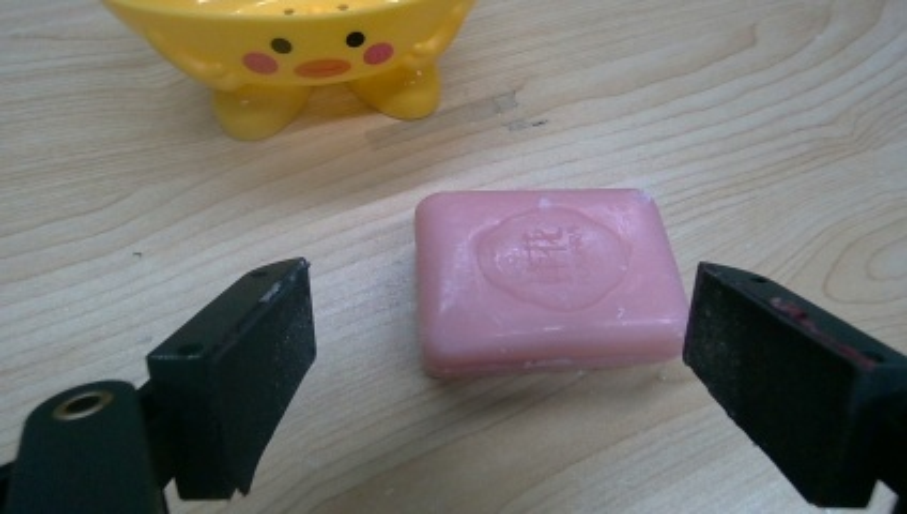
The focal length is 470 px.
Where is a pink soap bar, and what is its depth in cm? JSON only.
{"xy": [552, 288], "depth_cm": 12.7}
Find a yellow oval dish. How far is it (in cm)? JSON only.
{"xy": [266, 48], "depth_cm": 13.2}
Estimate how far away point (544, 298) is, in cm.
12.6
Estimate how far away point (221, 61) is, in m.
0.138
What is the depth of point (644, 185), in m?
0.183
